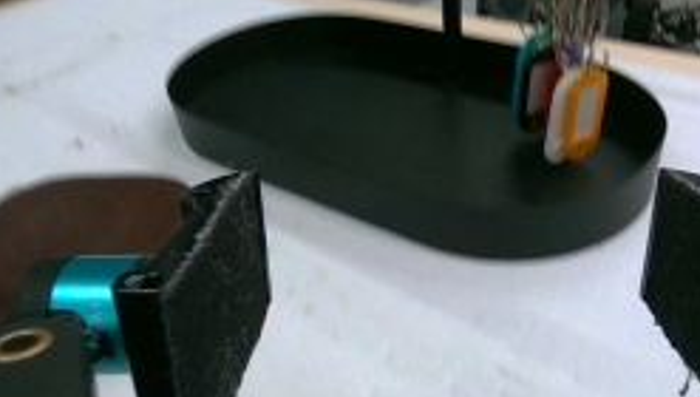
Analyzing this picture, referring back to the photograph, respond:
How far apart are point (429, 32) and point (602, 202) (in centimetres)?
19.5

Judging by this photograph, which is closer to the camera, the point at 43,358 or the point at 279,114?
the point at 43,358

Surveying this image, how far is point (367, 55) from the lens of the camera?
1.440 ft

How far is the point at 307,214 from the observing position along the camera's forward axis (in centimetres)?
31.0

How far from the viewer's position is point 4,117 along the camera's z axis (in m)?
0.44

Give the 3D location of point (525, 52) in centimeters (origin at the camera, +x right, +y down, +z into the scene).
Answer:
(8.6, -7.1, 30.1)

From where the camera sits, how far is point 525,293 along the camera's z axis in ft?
0.81

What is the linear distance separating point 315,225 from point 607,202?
0.443 ft

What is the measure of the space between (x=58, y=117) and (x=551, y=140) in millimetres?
322

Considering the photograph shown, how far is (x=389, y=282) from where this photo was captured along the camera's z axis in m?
0.26

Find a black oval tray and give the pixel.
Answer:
(350,168)

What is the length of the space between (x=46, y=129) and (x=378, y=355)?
29.8 centimetres

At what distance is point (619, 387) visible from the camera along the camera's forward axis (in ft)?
0.67

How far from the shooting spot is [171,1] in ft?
1.98

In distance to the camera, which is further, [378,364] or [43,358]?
[378,364]

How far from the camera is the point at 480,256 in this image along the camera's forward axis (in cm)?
26.6

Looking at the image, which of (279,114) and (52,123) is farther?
(52,123)

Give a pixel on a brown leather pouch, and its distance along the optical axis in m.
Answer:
(49, 239), 0.273 m

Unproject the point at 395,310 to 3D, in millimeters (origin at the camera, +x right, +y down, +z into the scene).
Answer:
(19, 46, 250)
